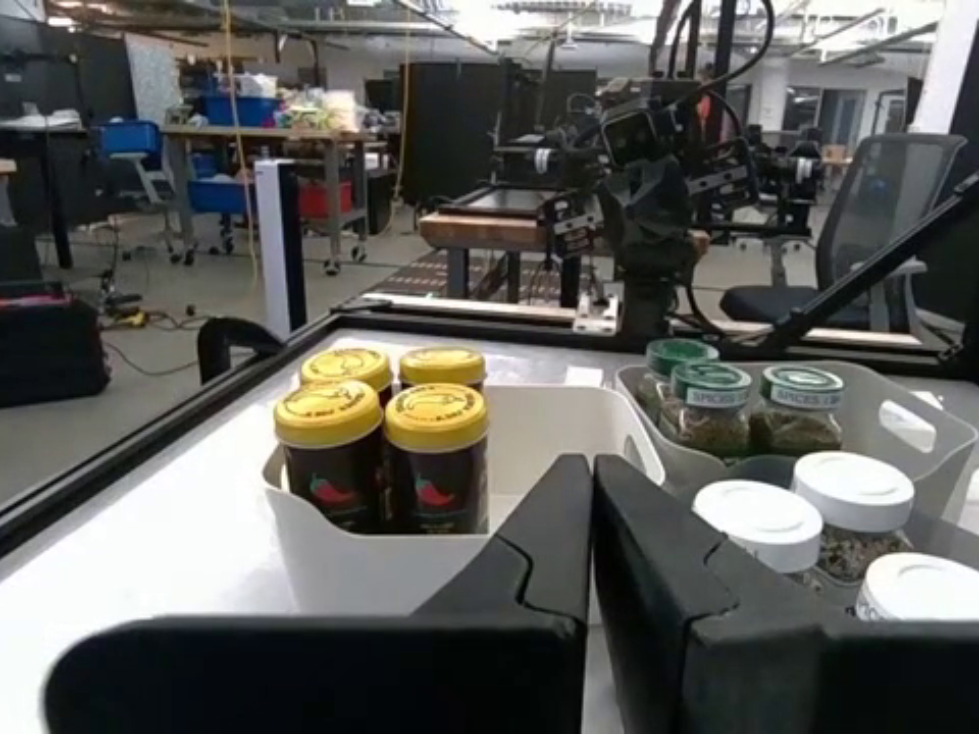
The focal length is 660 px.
Q1. How wide does the hand have to open to take the yellow-lidded jar at (437, 416)? (in cm) Number only.
A1. 4.4

Q2. longest dimension the yellow-lidded jar at (437, 416)
(in cm) Number only.
A2. 7.1

Q3. The white-lidded jar at (922, 588) or the green lid at (667, 353), which one's closer?
A3. white-lidded jar

Q4. Compute the depth of the yellow-lidded jar at (437, 416) in camera coordinates. (in cm) Number only.
A4. 30.2

